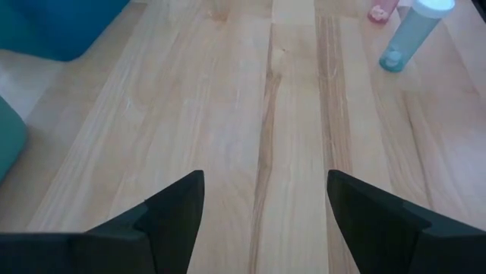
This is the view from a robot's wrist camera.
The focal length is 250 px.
Would the part of the blue bin at pixel x=51, y=29 survive a crop that discards the right half of the image? Answer: yes
Scanning the gripper right-to-left across the camera view, does it line up with the white cap at pixel x=429, y=11 after or before crossing where it is now? Answer: before
A shout from the camera bounces off each object. Which of the pink translucent bottle at pixel x=378, y=14 or the white cap at pixel x=429, y=11 sends its echo back quicker? Answer: the white cap
